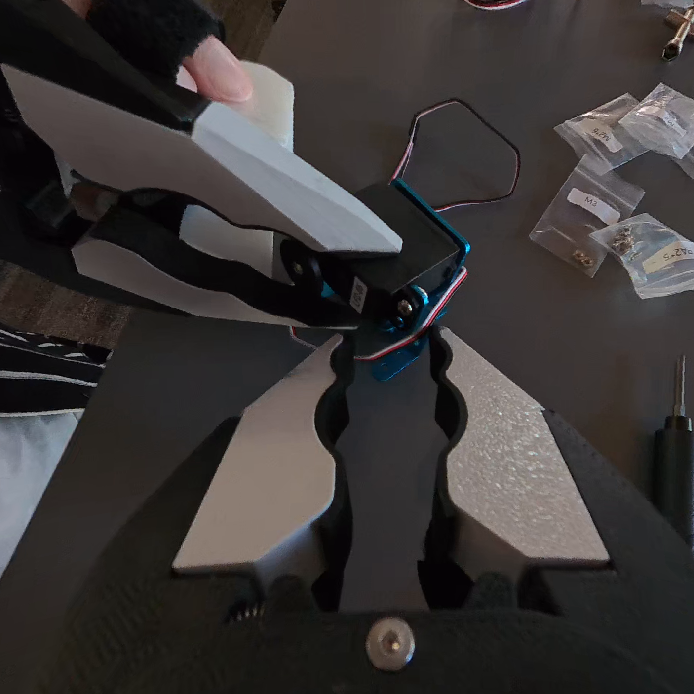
### In three-dimensional space, how far apart are the spot at (341, 549) and the spot at (364, 529)? (Unit: centimetres) Leave out the unit.
1.2

### Distance of the spot at (98, 333) from the lens? (Unit: centimetres) Leave out the unit.
130.8

### Distance of the spot at (404, 238) from the lens? (Unit: centimetres) Leave out the unit.
13.6

### Please report the distance between the lens and the spot at (341, 549). (Unit: centimetres) Leave out the unit.
15.5

### From the camera's point of view, which is nearer: the spot at (230, 579) or the spot at (364, 469)?
spot at (230, 579)

